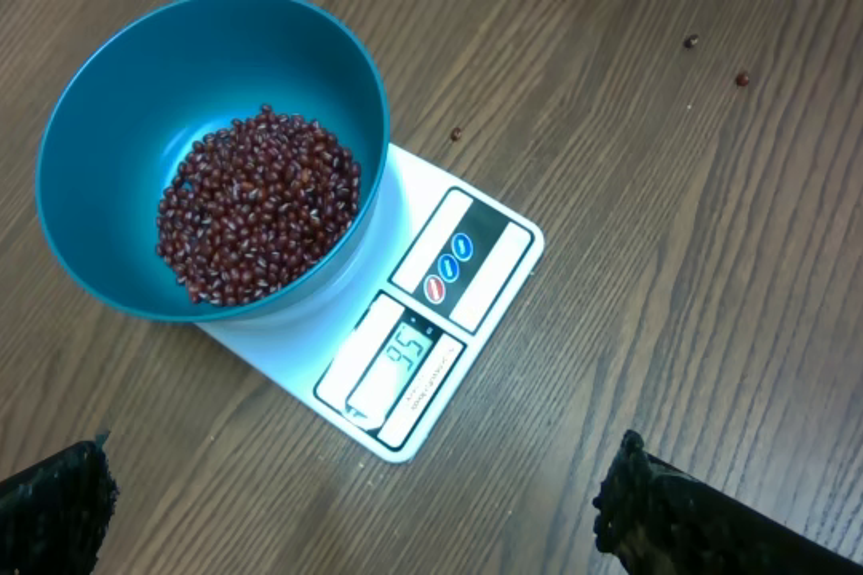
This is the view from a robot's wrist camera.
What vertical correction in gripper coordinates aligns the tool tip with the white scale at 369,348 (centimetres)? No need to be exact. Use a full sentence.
For the arm to point straight at the white scale at 369,348, its up/down shift in the gripper's frame is 8 centimetres down.
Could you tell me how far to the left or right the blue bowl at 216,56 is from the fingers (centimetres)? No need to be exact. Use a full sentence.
The TCP must translate sideways to align with the blue bowl at 216,56, by 8 centimetres to the left.
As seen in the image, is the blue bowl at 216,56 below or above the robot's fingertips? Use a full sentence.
The blue bowl at 216,56 appears above the robot's fingertips in the image.
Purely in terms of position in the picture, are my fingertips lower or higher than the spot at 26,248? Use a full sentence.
In the picture, the fingertips appear lower than the spot at 26,248.
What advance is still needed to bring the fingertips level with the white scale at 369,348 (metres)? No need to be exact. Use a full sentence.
Only counting the approach direction, the white scale at 369,348 is forward of the fingertip plane by 0.16 metres.
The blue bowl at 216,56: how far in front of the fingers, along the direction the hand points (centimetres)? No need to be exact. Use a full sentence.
Measured along the approach axis, the fingertips are short of the blue bowl at 216,56 by 24 centimetres.
